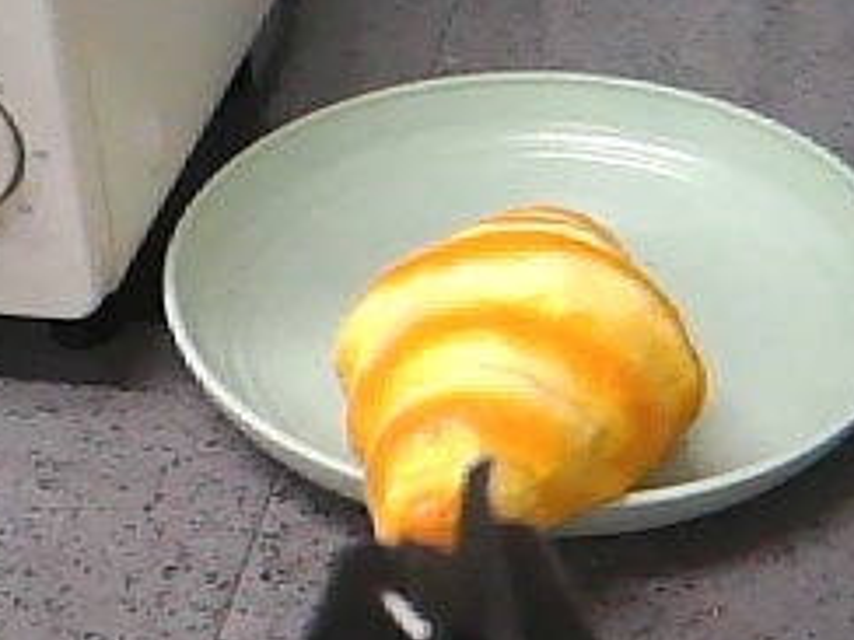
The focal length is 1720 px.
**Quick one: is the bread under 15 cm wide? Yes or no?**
yes

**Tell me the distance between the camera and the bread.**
~35.9 cm

